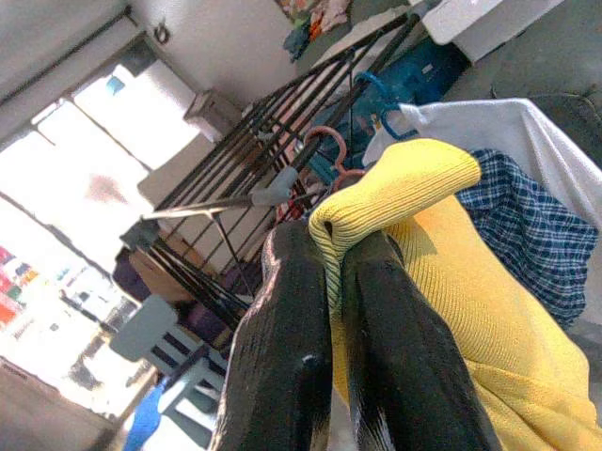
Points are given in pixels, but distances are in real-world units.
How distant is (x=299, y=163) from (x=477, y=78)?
0.69 metres

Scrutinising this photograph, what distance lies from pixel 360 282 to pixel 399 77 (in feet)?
3.73

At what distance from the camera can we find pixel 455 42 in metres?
1.02

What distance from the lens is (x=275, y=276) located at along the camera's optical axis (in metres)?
0.07

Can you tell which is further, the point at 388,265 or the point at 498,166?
the point at 498,166

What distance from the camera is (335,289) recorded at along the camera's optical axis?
0.264 feet

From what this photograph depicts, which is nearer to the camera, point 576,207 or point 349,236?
point 349,236

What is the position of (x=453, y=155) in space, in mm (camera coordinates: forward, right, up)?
(91, 36, 17)

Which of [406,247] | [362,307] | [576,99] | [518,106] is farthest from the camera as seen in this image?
[576,99]

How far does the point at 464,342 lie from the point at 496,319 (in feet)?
0.05

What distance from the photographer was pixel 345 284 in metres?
0.08

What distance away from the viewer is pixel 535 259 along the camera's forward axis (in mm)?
545

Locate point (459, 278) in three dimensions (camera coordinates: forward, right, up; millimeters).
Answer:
(112, 46, -16)

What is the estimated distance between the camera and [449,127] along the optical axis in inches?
22.12

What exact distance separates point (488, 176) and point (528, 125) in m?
0.09

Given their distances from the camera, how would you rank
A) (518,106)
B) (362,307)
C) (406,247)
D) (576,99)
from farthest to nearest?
(576,99) > (518,106) > (406,247) > (362,307)

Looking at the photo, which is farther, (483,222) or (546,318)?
(483,222)

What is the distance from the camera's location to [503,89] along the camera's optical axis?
0.88 metres

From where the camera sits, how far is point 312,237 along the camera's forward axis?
0.08 metres

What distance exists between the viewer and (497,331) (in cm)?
11.1

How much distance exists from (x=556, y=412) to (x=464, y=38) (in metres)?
1.11

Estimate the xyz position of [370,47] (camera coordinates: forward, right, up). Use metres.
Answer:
(0.845, 0.148, 0.398)

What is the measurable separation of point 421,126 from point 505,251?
0.23 m
